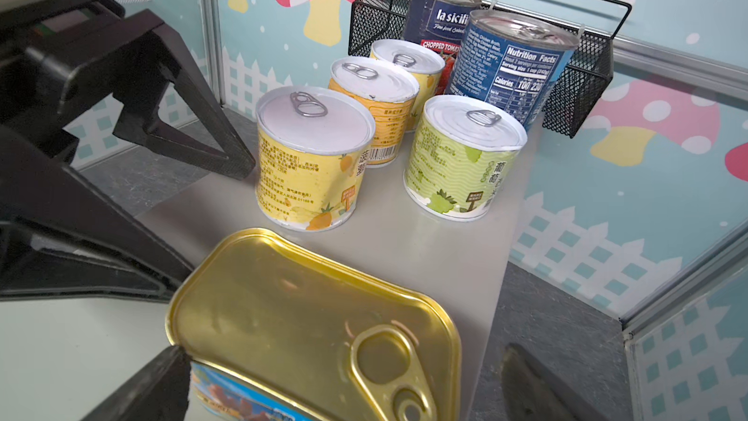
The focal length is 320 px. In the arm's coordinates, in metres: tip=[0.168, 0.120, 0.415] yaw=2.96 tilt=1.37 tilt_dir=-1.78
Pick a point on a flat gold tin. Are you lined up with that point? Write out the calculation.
Flat gold tin: pixel (316, 332)
Spot straight below the gripper: (335, 384)
Error right in the picture ~ -0.007 m
Error up in the picture ~ 0.016 m
Picture right, in the arm's axes = (cos(yaw), sin(yaw)) = (cos(2.96), sin(2.96)) = (-0.984, 0.181)
Picture up, in the arm's axes = (-sin(yaw), cos(yaw)) = (-0.181, -0.984)
Move = error right * picture right + error up * picture up = -0.007 * (-0.984, 0.181) + 0.016 * (-0.181, -0.984) = (0.004, -0.017) m
Target = tip + move = (0.168, 0.120) + (0.004, -0.017) = (0.172, 0.103) m
Distance to move = sqrt(0.004**2 + (-0.017)**2) = 0.017 m
Lined up (within 0.02 m)? 0.017 < 0.02, so yes
